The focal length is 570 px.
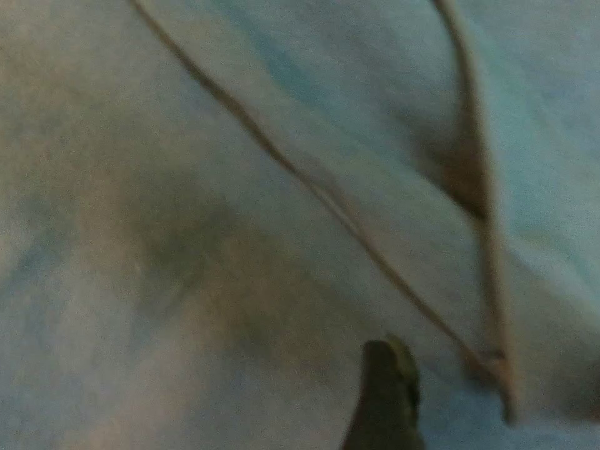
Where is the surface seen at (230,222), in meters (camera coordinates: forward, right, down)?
(0.139, -0.017, -0.001)

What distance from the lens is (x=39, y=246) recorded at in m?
0.138

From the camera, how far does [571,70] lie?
138 mm

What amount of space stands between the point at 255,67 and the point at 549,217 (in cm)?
7.7

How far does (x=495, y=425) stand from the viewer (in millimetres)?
134

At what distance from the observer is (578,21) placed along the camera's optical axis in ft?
0.451

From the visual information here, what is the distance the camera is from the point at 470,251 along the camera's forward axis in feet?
0.426

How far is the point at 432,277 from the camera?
0.432 feet

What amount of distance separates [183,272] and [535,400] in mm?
88

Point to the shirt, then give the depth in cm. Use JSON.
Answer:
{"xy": [139, 219], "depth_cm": 13.9}

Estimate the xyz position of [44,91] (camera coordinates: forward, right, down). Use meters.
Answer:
(0.139, -0.062, -0.032)

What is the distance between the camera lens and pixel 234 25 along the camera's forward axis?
0.137 meters

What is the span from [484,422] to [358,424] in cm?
6.1

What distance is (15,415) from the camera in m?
0.135

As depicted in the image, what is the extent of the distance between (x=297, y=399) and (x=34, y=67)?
0.335 ft
